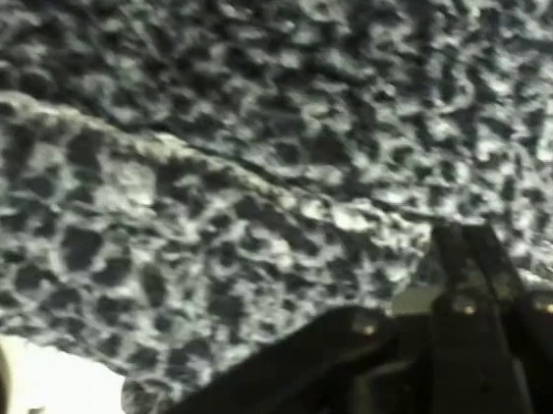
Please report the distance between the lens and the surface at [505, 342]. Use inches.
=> The depth is 4in.
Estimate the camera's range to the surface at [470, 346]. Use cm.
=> Close to 11cm.
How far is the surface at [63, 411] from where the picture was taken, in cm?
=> 38cm from the camera.
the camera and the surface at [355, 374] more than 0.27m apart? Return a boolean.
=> false
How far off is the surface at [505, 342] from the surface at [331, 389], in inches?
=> That's roughly 1in.
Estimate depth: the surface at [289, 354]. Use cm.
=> The surface at [289, 354] sits about 11cm away.
